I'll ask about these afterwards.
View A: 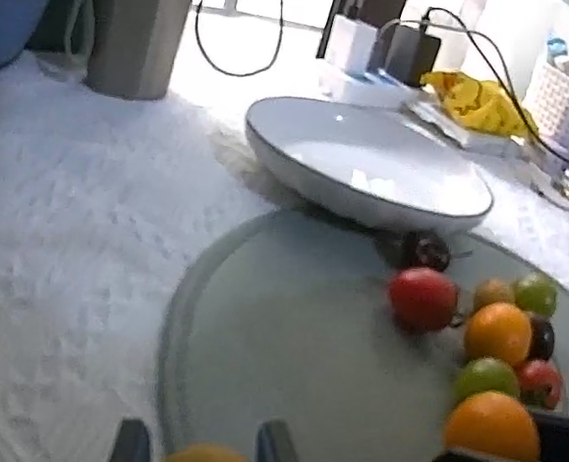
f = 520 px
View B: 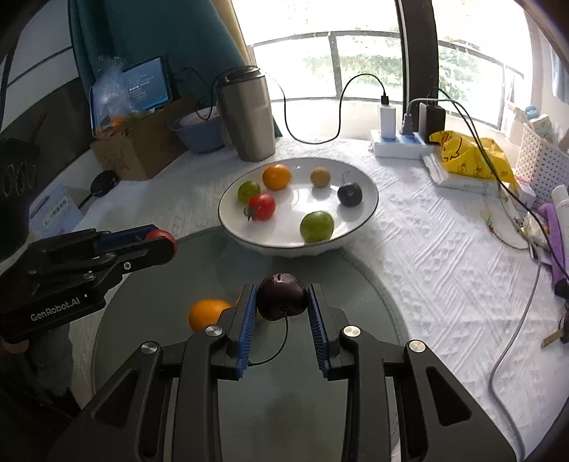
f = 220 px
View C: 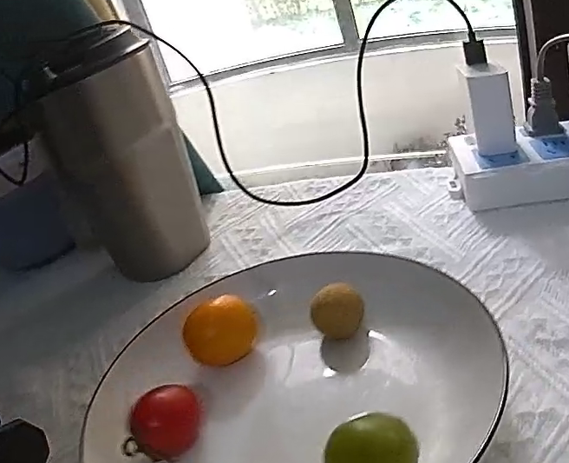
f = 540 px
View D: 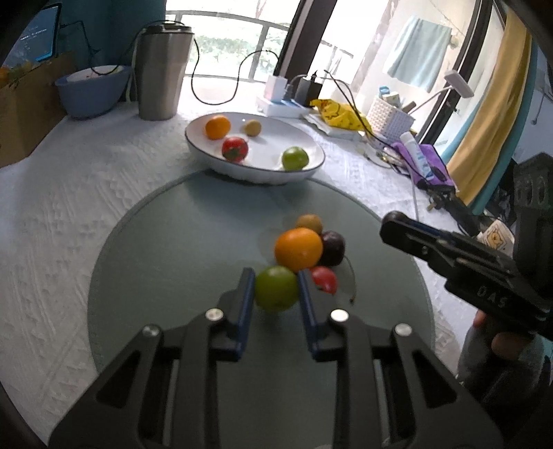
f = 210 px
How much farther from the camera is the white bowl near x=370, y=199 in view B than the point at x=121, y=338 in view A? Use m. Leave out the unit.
0.031

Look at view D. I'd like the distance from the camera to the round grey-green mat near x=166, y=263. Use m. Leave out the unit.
0.136

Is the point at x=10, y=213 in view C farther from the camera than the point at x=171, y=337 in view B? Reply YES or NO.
YES.

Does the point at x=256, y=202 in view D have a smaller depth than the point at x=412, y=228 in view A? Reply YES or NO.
YES.

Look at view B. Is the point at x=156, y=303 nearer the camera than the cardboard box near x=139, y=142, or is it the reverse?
point at x=156, y=303

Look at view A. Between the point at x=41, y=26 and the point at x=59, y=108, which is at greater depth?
point at x=41, y=26

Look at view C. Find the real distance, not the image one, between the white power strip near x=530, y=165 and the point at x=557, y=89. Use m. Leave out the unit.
0.087

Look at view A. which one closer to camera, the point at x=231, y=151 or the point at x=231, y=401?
point at x=231, y=401

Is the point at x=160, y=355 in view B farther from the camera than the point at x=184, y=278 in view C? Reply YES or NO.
NO.

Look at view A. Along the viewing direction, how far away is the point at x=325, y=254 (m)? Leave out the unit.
0.271

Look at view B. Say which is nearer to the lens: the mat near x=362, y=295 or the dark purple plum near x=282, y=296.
dark purple plum

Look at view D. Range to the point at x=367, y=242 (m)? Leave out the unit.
0.212

